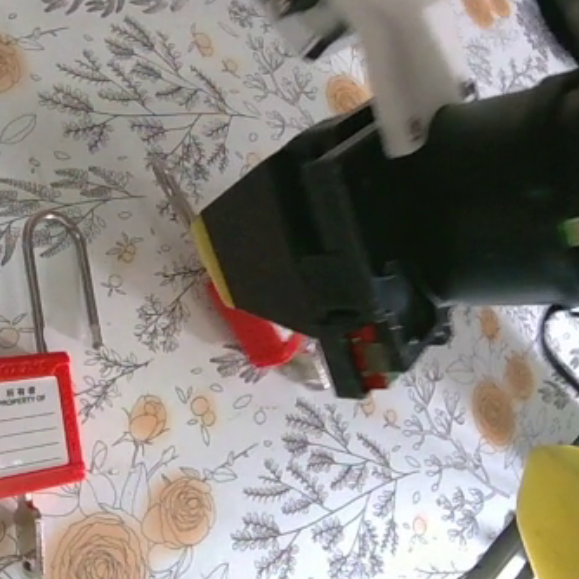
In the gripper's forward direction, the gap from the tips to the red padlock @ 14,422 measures 4.1 in.
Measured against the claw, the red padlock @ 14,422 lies left.
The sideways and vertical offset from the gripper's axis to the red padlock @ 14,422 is 2.4 in left and 3.1 in down.
